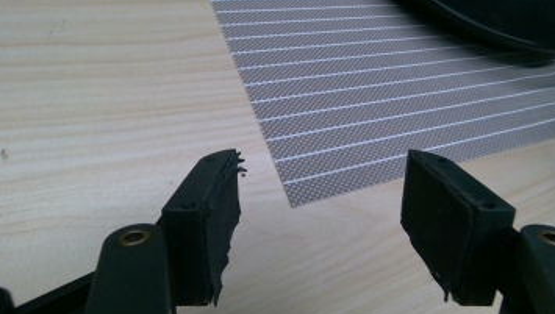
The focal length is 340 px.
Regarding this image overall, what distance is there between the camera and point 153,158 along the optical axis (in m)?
0.160

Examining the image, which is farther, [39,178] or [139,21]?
[139,21]

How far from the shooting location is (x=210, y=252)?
0.248ft

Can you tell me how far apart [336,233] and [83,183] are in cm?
11.3

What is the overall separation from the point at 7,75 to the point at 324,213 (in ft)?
0.551

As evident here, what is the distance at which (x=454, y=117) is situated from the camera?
208 mm

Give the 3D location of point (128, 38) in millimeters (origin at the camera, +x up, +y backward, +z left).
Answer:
(68, -197, 84)

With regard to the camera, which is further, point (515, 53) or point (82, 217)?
point (515, 53)

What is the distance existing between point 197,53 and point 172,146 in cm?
6.5

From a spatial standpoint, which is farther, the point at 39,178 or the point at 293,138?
the point at 293,138

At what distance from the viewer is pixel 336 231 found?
15.5cm

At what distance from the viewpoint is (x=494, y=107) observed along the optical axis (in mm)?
220

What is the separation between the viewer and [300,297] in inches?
5.43

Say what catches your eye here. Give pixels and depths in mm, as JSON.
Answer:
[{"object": "plate", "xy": [510, 2], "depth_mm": 287}]

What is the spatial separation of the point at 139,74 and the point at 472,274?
0.579 feet

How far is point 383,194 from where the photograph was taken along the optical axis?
170mm

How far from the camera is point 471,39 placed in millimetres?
256

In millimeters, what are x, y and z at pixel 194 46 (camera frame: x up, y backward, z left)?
(65, -202, 48)
